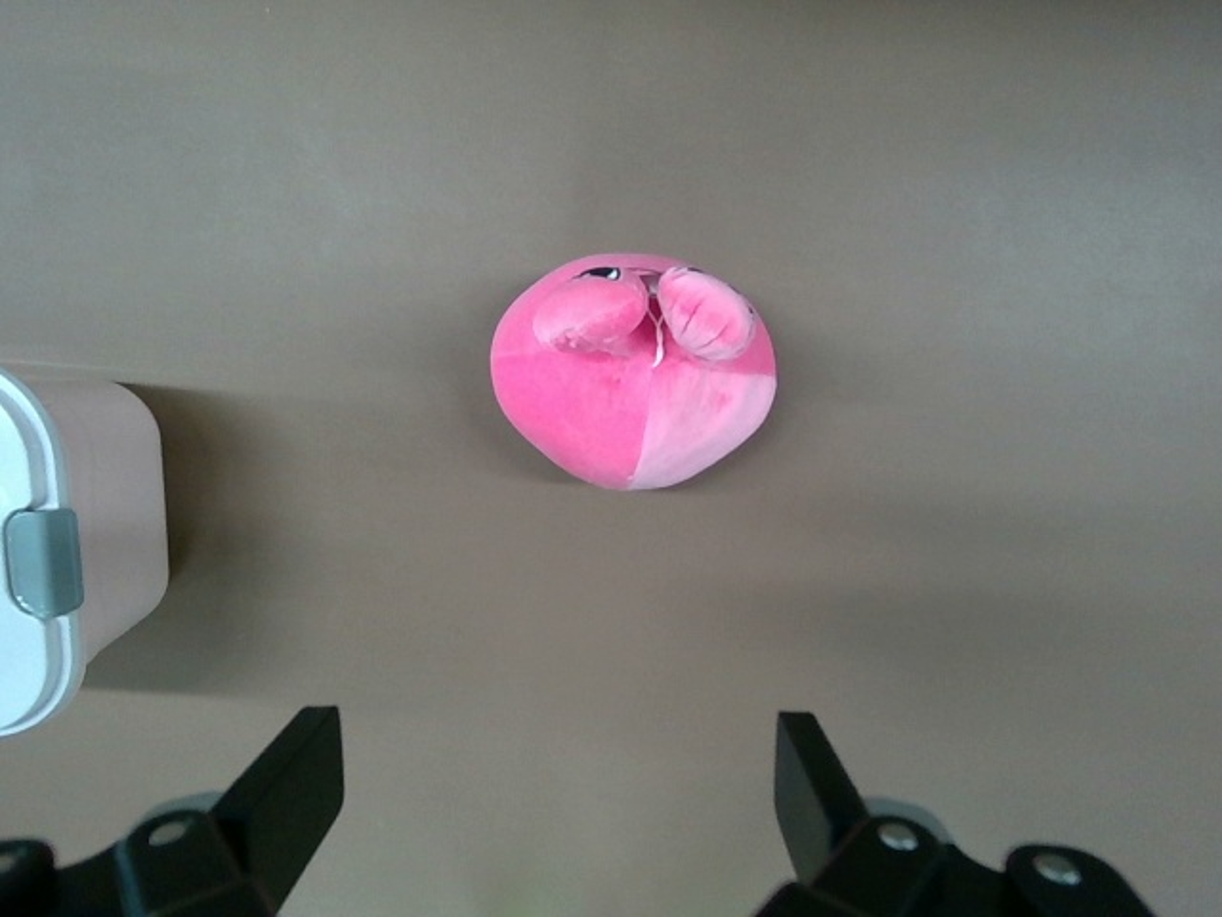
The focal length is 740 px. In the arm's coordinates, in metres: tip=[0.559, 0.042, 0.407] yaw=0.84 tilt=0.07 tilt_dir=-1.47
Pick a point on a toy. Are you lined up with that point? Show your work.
Toy: at (631, 383)
Going straight down, the gripper lands at: (615, 480)
Offset right in the picture ≈ 0.010 m
Offset up in the picture ≈ 0.060 m
Picture right, in the arm's axes = (cos(yaw), sin(yaw)) = (cos(0.84), sin(0.84)) = (0.667, 0.745)
Picture up, in the arm's axes = (-sin(yaw), cos(yaw)) = (-0.745, 0.667)
Move = offset right * picture right + offset up * picture up = 0.010 * (0.667, 0.745) + 0.060 * (-0.745, 0.667) = (-0.038, 0.047) m
Goal = tip + move = (0.559, 0.042) + (-0.038, 0.047) = (0.521, 0.089) m
Distance to move = sqrt((-0.038)^2 + 0.047^2) = 0.060 m
Lined up (within 0.02 m)? 0.060 >= 0.02, so no
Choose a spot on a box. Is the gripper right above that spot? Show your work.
Box: at (67, 554)
Going straight down, the gripper lands at: (615, 480)
Offset right in the picture ≈ -0.331 m
Offset up in the picture ≈ -0.040 m
Picture right, in the arm's axes = (cos(yaw), sin(yaw)) = (cos(0.84), sin(0.84)) = (0.667, 0.745)
Picture up, in the arm's axes = (-sin(yaw), cos(yaw)) = (-0.745, 0.667)
Move = offset right * picture right + offset up * picture up = -0.331 * (0.667, 0.745) + (-0.040) * (-0.745, 0.667) = (-0.191, -0.273) m
Goal = tip + move = (0.559, 0.042) + (-0.191, -0.273) = (0.368, -0.231) m
Distance to move = sqrt((-0.191)^2 + (-0.273)^2) = 0.333 m
Lined up (within 0.02 m)? 0.333 >= 0.02, so no
